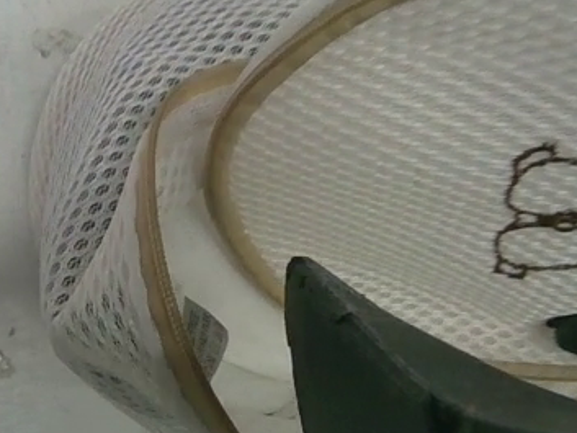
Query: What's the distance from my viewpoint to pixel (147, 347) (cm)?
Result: About 14.0 centimeters.
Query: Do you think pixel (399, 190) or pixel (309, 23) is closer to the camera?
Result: Pixel (309, 23).
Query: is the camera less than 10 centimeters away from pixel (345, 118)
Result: No.
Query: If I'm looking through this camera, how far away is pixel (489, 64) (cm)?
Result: About 14.4 centimeters.
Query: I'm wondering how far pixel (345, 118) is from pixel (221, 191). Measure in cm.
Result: About 4.1 centimeters.
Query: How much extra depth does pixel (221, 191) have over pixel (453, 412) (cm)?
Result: About 10.9 centimeters.
